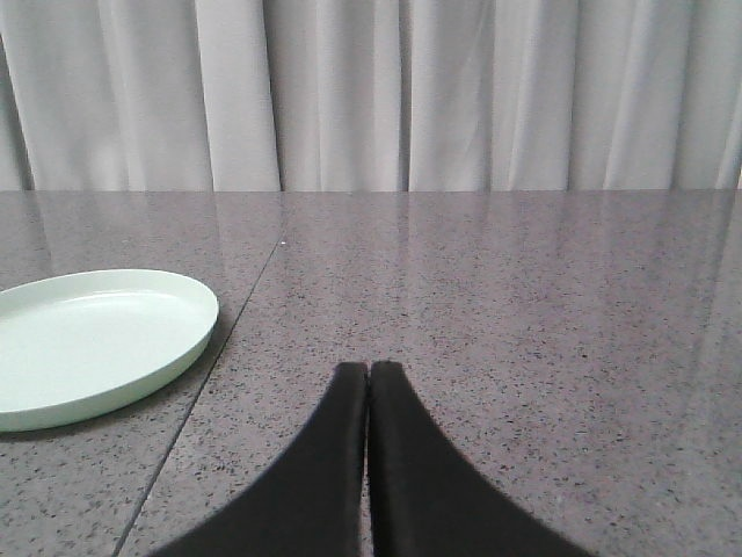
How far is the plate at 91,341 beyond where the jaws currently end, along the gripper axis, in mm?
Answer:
238mm
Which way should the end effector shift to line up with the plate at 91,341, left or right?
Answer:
Left
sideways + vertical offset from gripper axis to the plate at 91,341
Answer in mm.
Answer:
182mm to the left, then 118mm down
